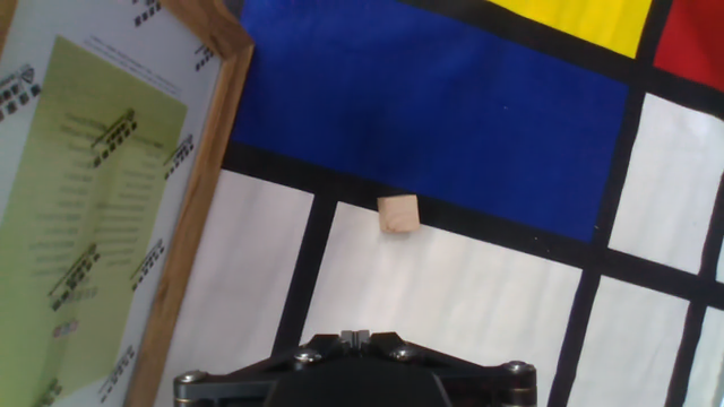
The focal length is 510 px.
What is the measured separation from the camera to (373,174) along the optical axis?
45.3 centimetres

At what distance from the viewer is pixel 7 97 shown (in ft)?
0.679

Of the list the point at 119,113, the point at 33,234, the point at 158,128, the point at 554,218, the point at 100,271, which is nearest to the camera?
the point at 33,234

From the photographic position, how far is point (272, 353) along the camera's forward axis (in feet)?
1.437

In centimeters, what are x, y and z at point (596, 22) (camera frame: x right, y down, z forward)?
(22.0, -16.8, 48.9)

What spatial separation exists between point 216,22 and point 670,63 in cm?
42.8

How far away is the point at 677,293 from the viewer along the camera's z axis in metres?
0.510

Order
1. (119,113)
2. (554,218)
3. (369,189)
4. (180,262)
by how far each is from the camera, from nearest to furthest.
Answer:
1. (119,113)
2. (180,262)
3. (369,189)
4. (554,218)

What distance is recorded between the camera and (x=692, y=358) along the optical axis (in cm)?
51.5

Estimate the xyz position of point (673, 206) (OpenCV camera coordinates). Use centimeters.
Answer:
(30.4, 0.7, 50.8)

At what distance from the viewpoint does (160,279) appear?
15.53 inches

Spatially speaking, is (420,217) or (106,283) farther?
(420,217)

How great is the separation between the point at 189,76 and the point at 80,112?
11.1 centimetres

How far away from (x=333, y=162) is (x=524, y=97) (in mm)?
190

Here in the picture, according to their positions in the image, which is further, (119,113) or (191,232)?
(191,232)

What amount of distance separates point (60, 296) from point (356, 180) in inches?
9.58

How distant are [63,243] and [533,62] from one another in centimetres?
40.7

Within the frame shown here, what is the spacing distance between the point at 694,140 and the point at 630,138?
0.071 m

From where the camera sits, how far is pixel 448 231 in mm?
466

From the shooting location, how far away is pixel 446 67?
1.521ft

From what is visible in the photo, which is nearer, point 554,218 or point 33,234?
point 33,234

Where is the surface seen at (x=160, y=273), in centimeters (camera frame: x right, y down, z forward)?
(-15.7, 5.7, 39.1)

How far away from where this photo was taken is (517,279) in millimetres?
480
